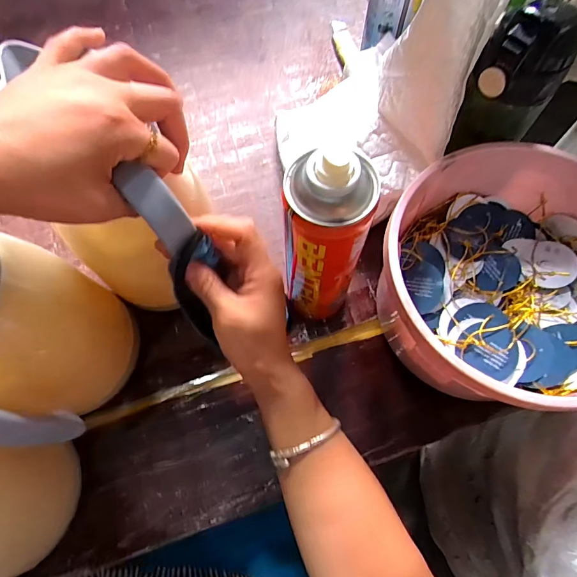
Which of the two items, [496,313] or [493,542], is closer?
[496,313]

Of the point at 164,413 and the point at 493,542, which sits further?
the point at 493,542

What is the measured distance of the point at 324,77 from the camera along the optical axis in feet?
1.82

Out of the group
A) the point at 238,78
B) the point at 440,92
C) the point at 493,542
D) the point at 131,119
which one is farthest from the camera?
the point at 238,78

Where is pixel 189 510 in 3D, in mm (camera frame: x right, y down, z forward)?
(-93, 209, 364)

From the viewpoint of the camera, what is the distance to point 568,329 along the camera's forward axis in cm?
33.7

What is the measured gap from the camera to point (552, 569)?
12.66 inches

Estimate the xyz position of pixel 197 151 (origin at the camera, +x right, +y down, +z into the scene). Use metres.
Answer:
(-0.119, -0.180, 0.510)

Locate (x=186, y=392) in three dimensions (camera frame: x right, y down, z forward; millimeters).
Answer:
(-106, 108, 403)

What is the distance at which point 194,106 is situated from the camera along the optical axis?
54.1 centimetres

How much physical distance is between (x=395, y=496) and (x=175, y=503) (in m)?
0.82

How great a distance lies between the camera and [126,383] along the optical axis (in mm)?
402

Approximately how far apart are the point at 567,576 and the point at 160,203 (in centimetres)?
42.4

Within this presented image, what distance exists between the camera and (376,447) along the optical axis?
0.38 metres

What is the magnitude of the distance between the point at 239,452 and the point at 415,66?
0.38m

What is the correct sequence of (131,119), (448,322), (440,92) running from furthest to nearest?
1. (448,322)
2. (440,92)
3. (131,119)

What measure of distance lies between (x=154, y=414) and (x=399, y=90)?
15.15 inches

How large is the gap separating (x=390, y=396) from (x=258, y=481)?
0.513ft

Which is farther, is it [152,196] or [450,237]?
[450,237]

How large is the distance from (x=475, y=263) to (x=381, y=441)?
196 mm

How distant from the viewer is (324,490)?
1.053ft

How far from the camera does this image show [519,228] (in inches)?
15.79

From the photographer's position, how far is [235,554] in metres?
0.39
